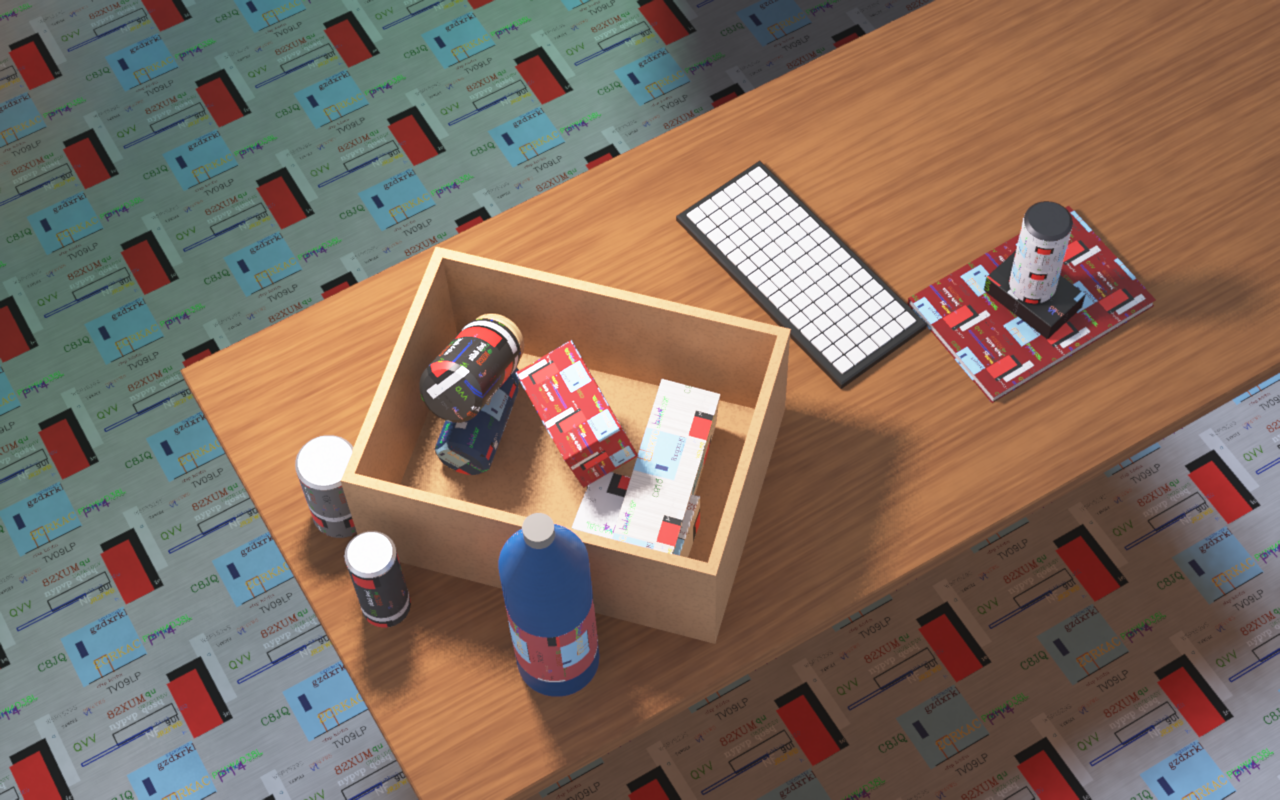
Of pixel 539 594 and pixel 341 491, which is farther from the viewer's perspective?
pixel 341 491

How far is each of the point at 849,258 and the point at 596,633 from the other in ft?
1.897

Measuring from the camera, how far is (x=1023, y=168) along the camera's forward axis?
2.547 meters

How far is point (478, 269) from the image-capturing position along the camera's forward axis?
2.300 m

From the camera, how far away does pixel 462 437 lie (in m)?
2.304

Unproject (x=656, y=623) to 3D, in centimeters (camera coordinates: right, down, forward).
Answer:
(1.8, 23.8, 224.6)

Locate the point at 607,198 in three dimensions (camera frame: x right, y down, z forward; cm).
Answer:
(-3.9, -24.3, 254.2)

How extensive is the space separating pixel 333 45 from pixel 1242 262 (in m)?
1.736

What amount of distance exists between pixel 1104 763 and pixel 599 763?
703 mm

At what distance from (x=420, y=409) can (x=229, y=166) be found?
1.272 metres

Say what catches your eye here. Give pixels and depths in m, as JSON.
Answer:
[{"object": "jar", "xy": [472, 368], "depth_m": 2.212}, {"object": "can", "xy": [1040, 252], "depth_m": 2.307}]

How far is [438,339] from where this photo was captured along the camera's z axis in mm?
2365

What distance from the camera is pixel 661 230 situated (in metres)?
2.516

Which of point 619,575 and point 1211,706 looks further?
point 1211,706

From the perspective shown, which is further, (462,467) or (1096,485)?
(1096,485)

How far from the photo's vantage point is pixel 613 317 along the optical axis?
230.5 centimetres

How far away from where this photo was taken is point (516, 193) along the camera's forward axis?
11.300 ft

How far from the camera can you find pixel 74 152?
138.21 inches
